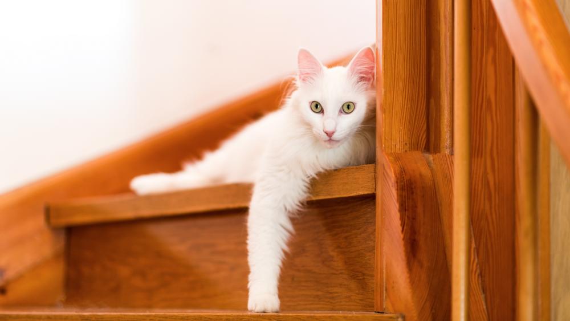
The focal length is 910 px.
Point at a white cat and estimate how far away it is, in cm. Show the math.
Location: (288, 158)
Edges: (249, 309), (372, 51)
Size in pixels = sqrt((372 - 249)^2 + (309 - 51)^2) = 286 px
Physical size: about 37.5 cm
Distance = focal length * physical size / size in pixels = 910 * 37.5 / 286 = 119.3 cm
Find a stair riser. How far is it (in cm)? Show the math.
Location: (223, 260)
Edges: (68, 267), (371, 254)
Size in pixels = sqrt((371 - 68)^2 + (267 - 254)^2) = 303 px
Physical size: about 44.9 cm
Distance = focal length * physical size / size in pixels = 910 * 44.9 / 303 = 134.8 cm
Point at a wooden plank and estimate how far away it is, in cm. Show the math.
Location: (201, 198)
Edges: (46, 216), (372, 180)
Size in pixels = sqrt((372 - 46)^2 + (216 - 180)^2) = 328 px
Physical size: about 49.4 cm
Distance = focal length * physical size / size in pixels = 910 * 49.4 / 328 = 137.1 cm
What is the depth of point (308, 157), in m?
1.179
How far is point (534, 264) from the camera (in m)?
0.862
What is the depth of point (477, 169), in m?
1.038
